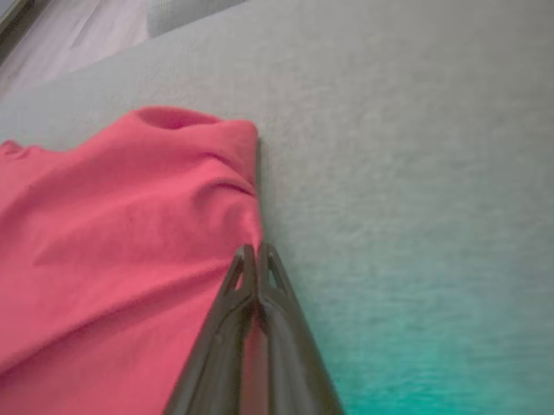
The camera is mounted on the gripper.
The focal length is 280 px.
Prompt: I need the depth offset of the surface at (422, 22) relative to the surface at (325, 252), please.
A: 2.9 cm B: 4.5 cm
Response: B: 4.5 cm

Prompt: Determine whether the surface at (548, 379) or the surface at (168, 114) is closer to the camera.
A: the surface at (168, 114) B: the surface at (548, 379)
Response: B: the surface at (548, 379)

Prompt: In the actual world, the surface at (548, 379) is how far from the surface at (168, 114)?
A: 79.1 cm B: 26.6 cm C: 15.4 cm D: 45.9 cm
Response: C: 15.4 cm

